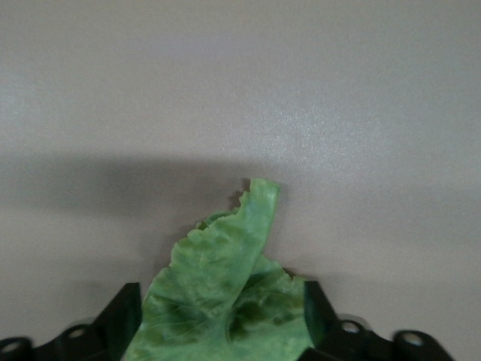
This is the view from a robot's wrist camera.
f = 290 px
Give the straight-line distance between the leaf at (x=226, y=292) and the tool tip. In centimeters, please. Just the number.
1.3

